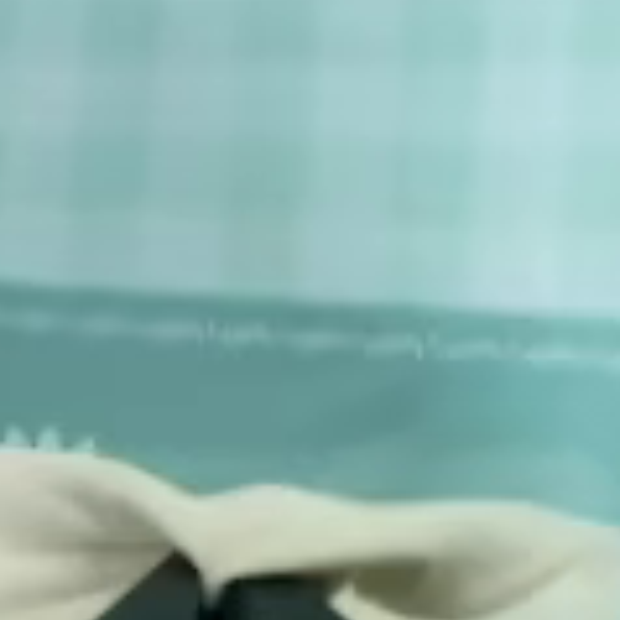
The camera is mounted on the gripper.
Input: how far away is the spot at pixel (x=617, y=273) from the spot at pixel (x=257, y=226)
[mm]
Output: That's roughly 164 millimetres.
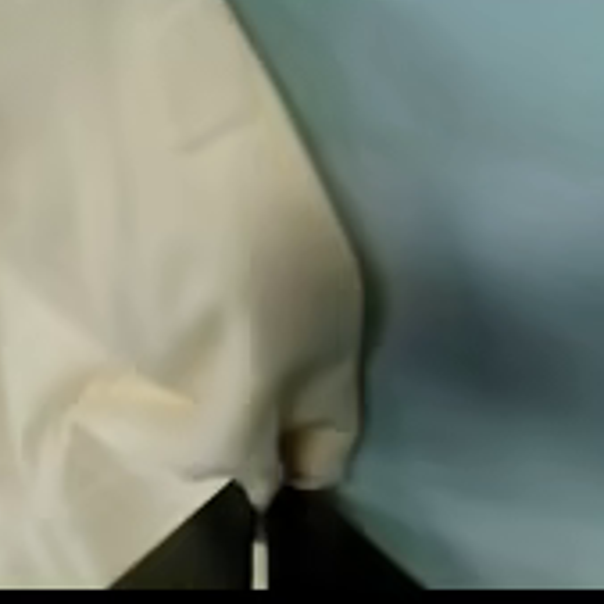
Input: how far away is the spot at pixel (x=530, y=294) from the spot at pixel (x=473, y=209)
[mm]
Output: That's roughly 16 millimetres.
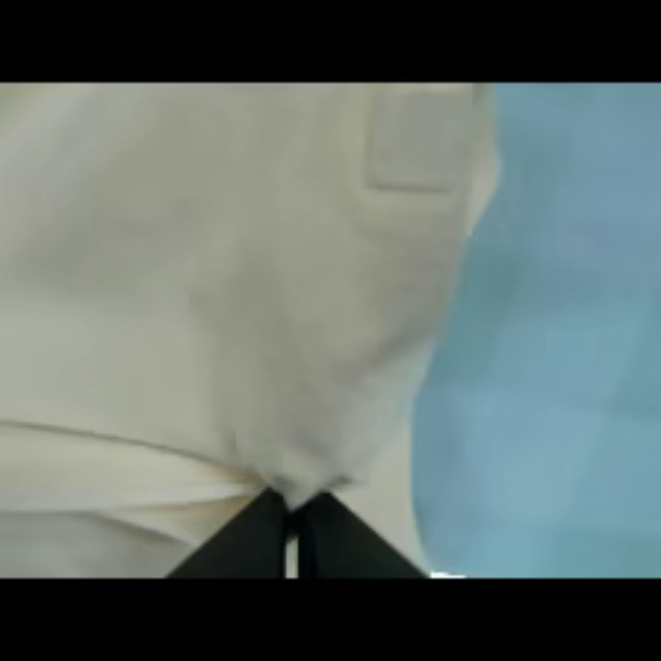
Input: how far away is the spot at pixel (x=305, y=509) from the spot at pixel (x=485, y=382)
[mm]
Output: That's roughly 71 millimetres.
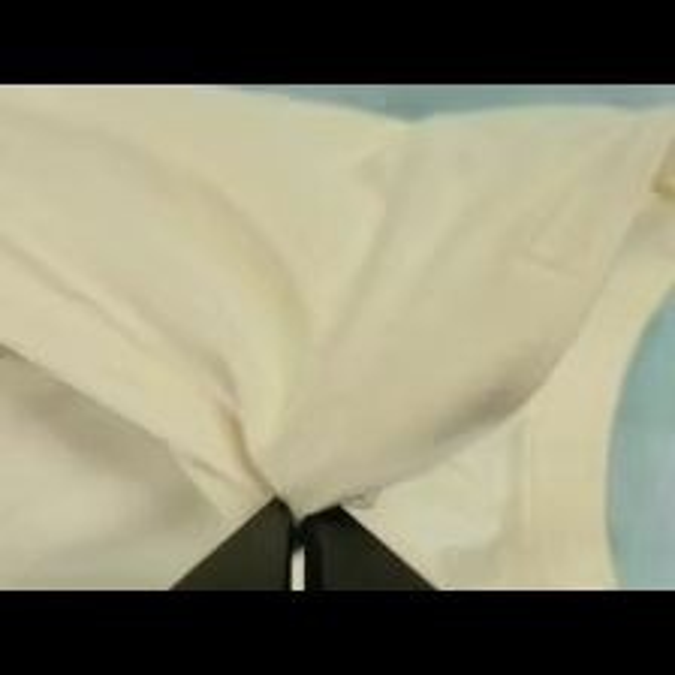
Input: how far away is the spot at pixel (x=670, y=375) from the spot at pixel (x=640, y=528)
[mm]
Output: That's roughly 55 millimetres.
